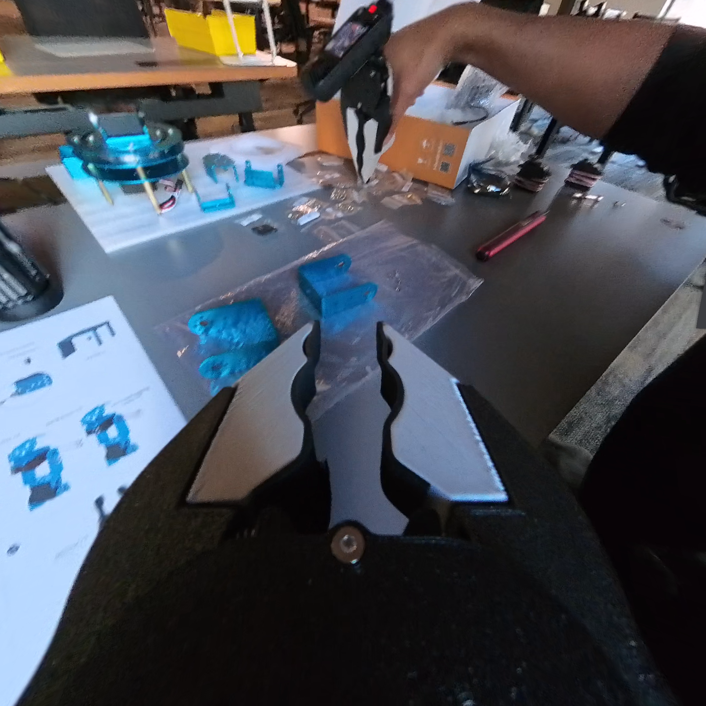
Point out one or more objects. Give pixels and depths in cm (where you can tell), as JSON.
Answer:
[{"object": "red pen", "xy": [510, 236], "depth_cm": 39.1}, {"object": "desk", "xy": [535, 324], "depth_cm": 30.8}, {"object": "blue brackets", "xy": [336, 284]}]

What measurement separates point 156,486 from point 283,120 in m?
4.165

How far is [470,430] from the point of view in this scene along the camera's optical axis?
0.258 ft

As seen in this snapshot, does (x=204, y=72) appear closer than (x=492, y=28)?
No

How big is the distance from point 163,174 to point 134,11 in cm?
181.3

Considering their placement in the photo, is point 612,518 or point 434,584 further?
point 612,518

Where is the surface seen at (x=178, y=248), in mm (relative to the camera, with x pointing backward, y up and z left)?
(-351, 124, 207)

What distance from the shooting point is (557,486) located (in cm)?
6.5

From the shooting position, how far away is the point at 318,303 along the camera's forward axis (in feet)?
0.938

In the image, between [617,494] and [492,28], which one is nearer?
[617,494]

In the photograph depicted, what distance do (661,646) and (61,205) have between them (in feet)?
2.317

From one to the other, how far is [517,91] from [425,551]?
0.494m

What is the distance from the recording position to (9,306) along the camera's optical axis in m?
0.255

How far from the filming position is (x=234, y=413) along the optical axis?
0.271 ft

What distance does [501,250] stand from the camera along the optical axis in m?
0.394

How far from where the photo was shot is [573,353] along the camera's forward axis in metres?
0.285

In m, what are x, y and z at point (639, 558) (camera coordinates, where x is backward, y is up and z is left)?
(-0.198, -0.137, -0.192)

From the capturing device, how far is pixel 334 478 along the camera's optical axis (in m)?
0.199
